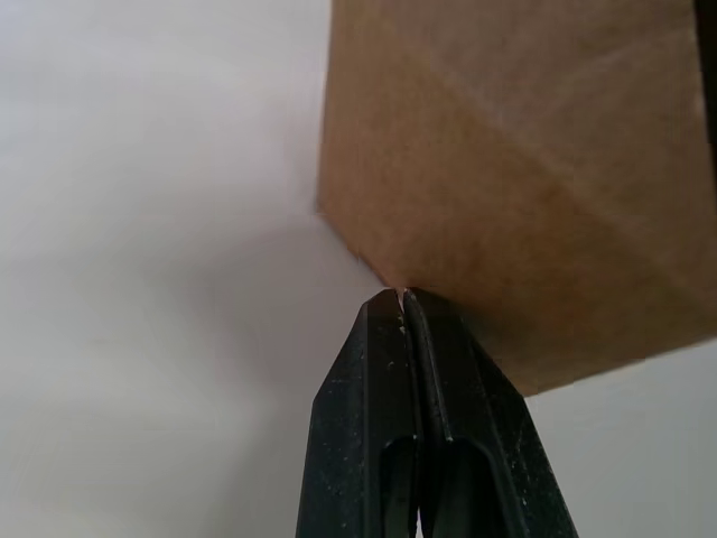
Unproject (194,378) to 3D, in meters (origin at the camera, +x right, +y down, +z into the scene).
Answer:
(-0.037, 0.025, 0.100)

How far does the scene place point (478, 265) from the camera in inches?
2.99

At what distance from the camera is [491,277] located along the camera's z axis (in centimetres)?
7.6

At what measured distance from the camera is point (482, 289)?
0.078 meters

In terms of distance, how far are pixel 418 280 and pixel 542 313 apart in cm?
2.6

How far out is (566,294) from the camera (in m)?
0.066

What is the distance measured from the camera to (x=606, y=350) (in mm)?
67

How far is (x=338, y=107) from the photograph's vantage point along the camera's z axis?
0.271ft

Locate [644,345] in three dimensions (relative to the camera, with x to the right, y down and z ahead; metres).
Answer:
(0.041, 0.011, 0.062)

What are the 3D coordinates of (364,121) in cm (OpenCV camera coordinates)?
(0.1, -2.6, 7.8)

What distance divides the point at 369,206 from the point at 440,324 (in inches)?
1.32

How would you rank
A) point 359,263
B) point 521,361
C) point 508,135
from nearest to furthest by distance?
point 508,135 → point 521,361 → point 359,263

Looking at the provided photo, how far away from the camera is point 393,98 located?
69 mm

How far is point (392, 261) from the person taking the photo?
0.318 ft

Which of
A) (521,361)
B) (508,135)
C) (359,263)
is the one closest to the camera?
(508,135)

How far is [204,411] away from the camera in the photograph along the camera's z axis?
0.097 meters

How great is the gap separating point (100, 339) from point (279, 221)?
52mm

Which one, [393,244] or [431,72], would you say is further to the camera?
[393,244]

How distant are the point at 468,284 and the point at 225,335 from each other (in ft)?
0.193

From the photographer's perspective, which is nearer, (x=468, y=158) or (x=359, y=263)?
(x=468, y=158)

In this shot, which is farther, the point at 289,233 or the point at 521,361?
the point at 289,233
